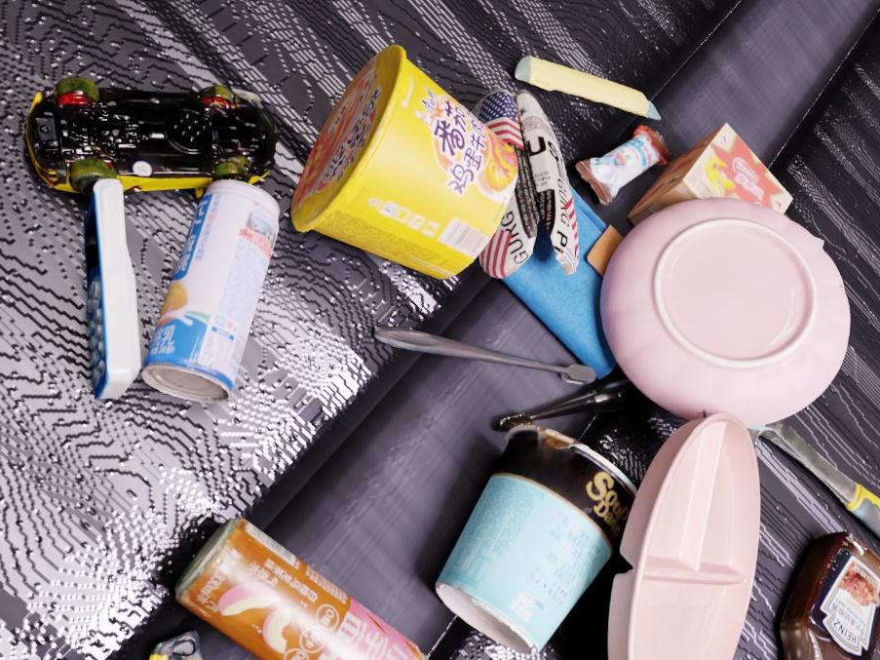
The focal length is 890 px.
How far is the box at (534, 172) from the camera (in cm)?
68.5
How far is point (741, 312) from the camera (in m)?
0.660
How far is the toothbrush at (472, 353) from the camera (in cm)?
66.9
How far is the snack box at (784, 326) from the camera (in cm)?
76.2
